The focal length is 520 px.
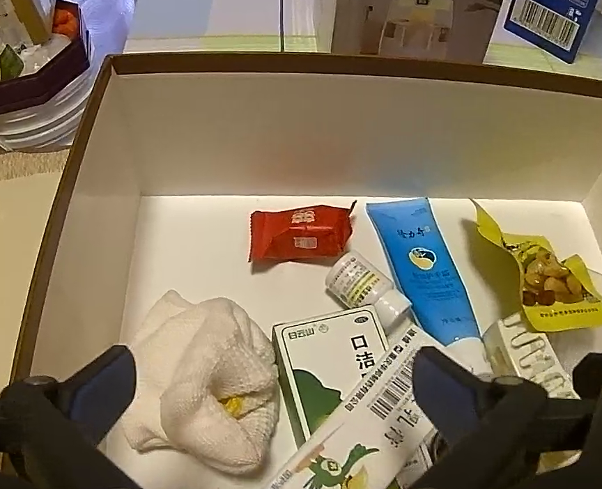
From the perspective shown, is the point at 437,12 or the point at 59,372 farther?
the point at 437,12

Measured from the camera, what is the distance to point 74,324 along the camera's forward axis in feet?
0.680

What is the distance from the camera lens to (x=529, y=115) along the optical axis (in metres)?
0.292

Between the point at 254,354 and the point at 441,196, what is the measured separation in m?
0.186

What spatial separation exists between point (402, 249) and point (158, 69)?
7.15 inches

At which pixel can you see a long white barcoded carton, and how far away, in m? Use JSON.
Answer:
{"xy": [359, 428], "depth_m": 0.209}

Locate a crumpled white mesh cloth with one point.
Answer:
(213, 379)

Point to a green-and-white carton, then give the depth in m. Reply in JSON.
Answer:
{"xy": [332, 379], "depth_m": 0.248}

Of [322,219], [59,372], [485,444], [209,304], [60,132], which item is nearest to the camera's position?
[485,444]

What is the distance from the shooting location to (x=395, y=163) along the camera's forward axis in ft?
1.070

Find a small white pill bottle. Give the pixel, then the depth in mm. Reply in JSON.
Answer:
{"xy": [363, 288], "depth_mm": 285}

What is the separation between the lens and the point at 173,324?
0.240 metres

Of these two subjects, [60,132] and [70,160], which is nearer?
[70,160]

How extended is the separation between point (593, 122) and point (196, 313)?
273 millimetres

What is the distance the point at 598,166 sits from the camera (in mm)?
331

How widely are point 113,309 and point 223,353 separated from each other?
81mm

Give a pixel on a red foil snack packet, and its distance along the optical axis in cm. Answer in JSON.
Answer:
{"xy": [302, 233], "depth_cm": 30.2}

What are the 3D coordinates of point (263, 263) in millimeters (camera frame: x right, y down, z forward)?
(-23, 12, 319)

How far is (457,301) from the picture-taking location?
0.974 feet

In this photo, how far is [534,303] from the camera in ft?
0.860

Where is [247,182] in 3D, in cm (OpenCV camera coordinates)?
(-3.5, -4.0, 33.5)

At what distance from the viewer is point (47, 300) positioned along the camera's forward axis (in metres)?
0.179

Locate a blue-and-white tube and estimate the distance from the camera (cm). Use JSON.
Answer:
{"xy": [429, 274], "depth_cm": 31.2}
